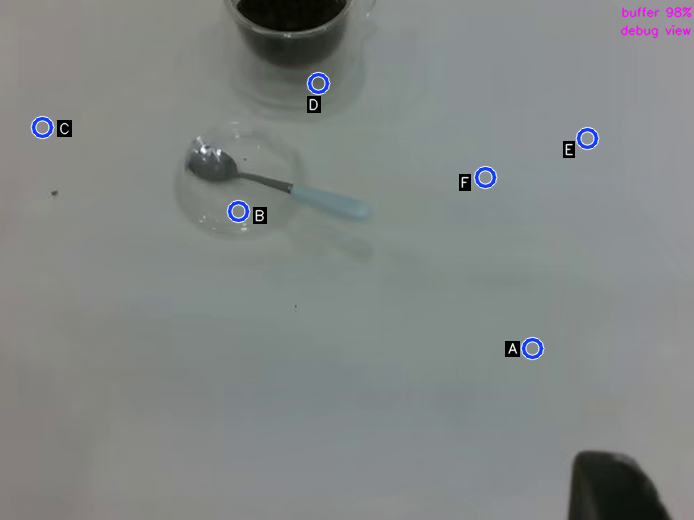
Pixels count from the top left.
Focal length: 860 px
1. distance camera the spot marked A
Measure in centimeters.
51.7 cm.
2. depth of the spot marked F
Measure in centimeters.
58.8 cm.
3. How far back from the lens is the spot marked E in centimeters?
60.5 cm.
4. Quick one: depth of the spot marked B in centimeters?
57.2 cm.
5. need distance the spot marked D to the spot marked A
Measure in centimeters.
24.9 cm.
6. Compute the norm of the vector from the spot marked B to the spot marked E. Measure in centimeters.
24.6 cm.
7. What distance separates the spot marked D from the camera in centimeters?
62.7 cm.
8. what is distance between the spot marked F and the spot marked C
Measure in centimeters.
30.9 cm.
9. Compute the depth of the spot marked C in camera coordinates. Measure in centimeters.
61.1 cm.
